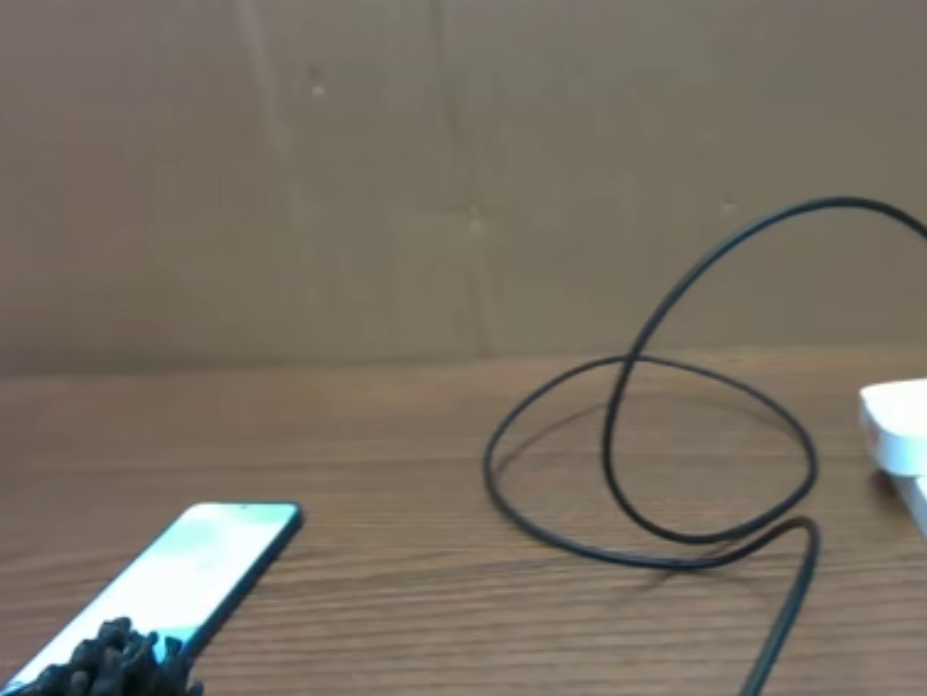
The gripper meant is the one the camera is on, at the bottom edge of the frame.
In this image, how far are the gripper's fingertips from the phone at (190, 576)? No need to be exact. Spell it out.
Three hundred seventy-eight millimetres
